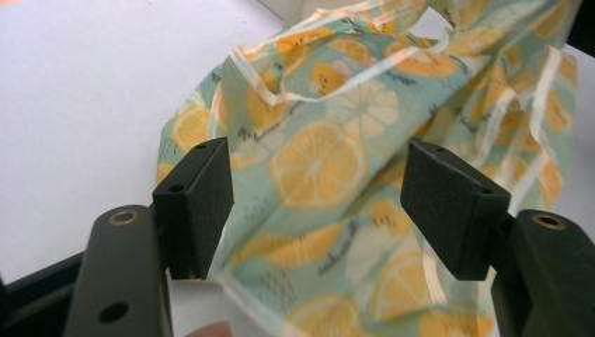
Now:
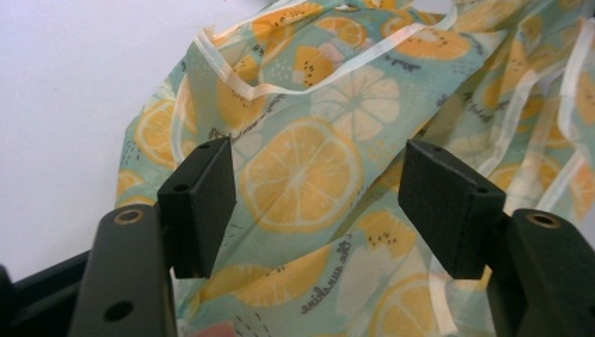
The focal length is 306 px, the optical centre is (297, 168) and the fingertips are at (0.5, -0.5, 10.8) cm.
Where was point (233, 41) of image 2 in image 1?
[260, 56]
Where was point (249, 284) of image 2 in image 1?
[276, 248]
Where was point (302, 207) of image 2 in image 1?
[318, 189]
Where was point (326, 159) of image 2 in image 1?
[338, 152]
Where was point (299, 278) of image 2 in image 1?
[317, 246]
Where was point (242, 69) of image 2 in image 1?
[267, 80]
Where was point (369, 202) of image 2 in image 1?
[373, 192]
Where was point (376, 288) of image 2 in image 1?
[379, 261]
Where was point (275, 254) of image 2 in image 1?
[297, 226]
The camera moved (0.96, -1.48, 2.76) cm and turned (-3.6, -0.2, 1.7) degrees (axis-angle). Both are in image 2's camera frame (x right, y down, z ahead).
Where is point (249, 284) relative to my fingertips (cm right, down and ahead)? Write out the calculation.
Match in image 1: (276, 248)
Lens distortion: small
Corrected for the turn = (276, 248) rotated by (3.6, 0.2, -1.7) degrees = (279, 228)
Shift in y = 228 - 284 = -56 px
Pixels from centre = 228 - 168 = 60 px
Depth = (focal length · move down - pixels from centre · move ahead) / shift = (306 · (-1.48) - 60 · 2.76) / (-56) = (-452.88 - 165.6) / (-56) = -618.48 / (-56) = 11.0 cm
Right of the camera = (x - centre x) · depth / focal length = (249 - 297) · 11.0 / 306 = -1.7 cm
Down from the camera = (y - centre y) · depth / focal length = (284 - 168) · 11.0 / 306 = 4.2 cm
From the fingertips = (right, down, depth) - fingertips = (-1.7, 4.2, 11.0) - (0.5, -0.5, 10.8) = (-2.2, 4.7, 0.2) cm
If I closed now, would that point be between the fingertips? no
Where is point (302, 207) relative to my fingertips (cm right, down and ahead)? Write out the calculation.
Match in image 1: (318, 189)
Lens distortion: small
Corrected for the turn = (318, 189) rotated by (3.6, 0.2, -1.7) degrees = (319, 169)
Shift in y = 169 - 207 = -38 px
Pixels from centre = 169 - 168 = 1 px
Depth = (focal length · move down - pixels from centre · move ahead) / shift = (306 · (-1.48) - 1 · 2.76) / (-38) = (-452.88 - 2.76) / (-38) = -455.64 / (-38) = 12.0 cm
Right of the camera = (x - centre x) · depth / focal length = (302 - 297) · 12.0 / 306 = 0.2 cm
Down from the camera = (y - centre y) · depth / focal length = (207 - 168) · 12.0 / 306 = 1.5 cm
From the fingertips = (right, down, depth) - fingertips = (0.2, 1.5, 12.0) - (0.5, -0.5, 10.8) = (-0.3, 2.0, 1.2) cm
If I closed now, would that point be between the fingertips? no
